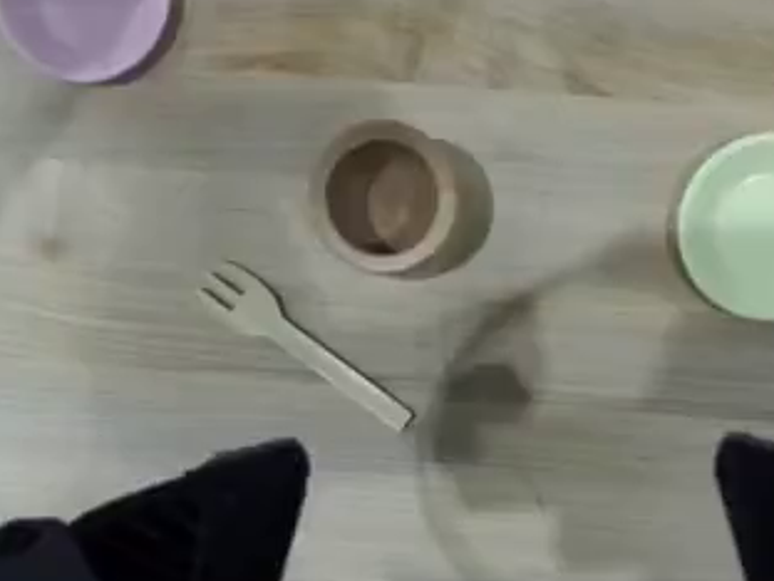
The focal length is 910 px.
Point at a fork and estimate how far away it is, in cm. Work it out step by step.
Pixel: (308, 356)
Edges: (203, 274), (416, 416)
Apparent span = √((416 - 203)² + (416 - 274)²) = 256 px
Physical span ≈ 11.7 cm
Depth = focal length · physical span / apparent span = 910 · 11.7 / 256 = 41.6 cm
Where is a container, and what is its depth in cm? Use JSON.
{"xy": [390, 197], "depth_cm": 39.4}
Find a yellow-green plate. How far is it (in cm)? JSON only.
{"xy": [770, 222], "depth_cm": 39.3}
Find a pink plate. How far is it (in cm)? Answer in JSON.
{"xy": [85, 11], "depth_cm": 40.0}
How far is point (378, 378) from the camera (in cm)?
41.4
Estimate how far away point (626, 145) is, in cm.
40.0
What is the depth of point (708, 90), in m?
0.396
